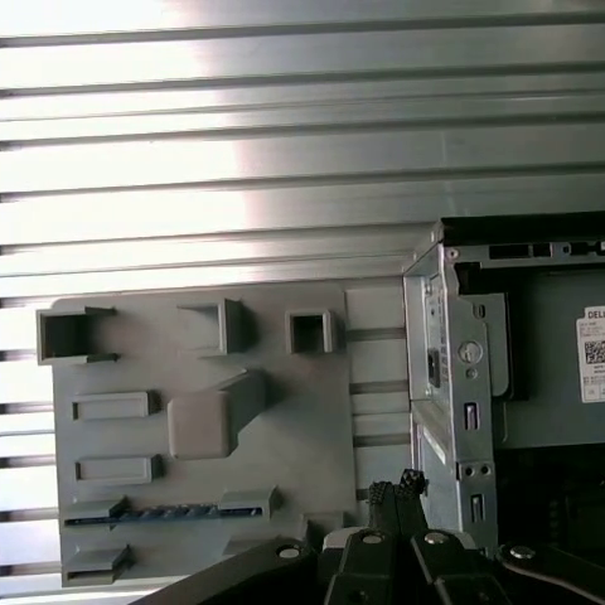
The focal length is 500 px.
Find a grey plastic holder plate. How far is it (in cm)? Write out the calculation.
Location: (295, 446)
Opposite edges: (56, 440), (351, 423)
Size in the image = sqrt((351 - 56)^2 + (440 - 423)^2) = 295 px
True size: about 21.7 cm
Distance = focal length * true size / size in the image = 500 * 21.7 / 295 = 36.8 cm
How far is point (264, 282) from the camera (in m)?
0.378
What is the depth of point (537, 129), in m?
0.384
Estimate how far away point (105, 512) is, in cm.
34.0
